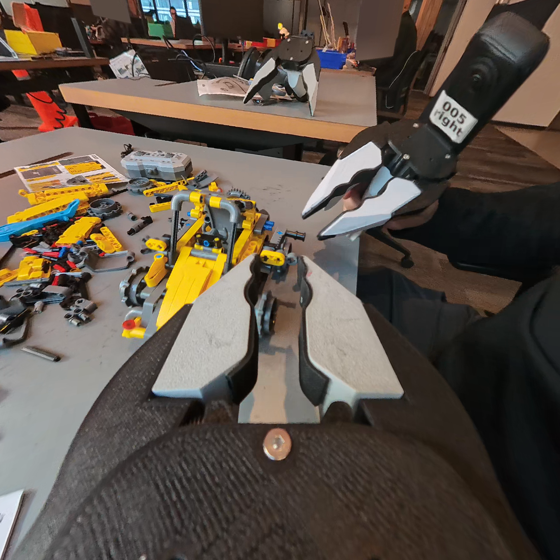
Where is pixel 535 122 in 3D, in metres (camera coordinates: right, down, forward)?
(4.328, -2.664, 3.977)

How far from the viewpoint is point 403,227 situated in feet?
0.92

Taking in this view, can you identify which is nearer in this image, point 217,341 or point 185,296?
point 217,341

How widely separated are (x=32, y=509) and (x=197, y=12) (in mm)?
7370

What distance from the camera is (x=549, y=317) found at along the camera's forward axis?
0.18m

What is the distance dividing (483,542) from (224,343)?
68 millimetres

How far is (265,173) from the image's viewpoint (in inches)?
18.25

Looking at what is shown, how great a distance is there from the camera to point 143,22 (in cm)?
331.0

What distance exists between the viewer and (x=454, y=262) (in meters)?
0.35

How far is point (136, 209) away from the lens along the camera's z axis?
13.43 inches

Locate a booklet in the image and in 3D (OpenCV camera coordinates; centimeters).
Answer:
[66,172], at (-37.6, -18.9, 41.4)

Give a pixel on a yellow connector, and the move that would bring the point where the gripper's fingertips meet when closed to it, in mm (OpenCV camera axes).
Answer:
(272, 257), offset (-4, 1, -8)

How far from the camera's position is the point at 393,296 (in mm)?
346

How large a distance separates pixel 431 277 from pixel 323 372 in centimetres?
145.9

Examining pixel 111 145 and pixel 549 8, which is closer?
pixel 111 145

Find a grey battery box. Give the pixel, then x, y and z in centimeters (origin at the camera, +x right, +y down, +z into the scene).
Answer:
(156,163), at (-20.3, -19.1, 38.5)

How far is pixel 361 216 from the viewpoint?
0.20 metres

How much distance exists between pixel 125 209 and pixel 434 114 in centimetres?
38.9

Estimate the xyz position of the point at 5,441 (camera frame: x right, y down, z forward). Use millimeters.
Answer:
(-167, 98, 143)

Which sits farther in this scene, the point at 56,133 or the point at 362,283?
the point at 56,133

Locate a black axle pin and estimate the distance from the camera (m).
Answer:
(292, 234), 0.188 m
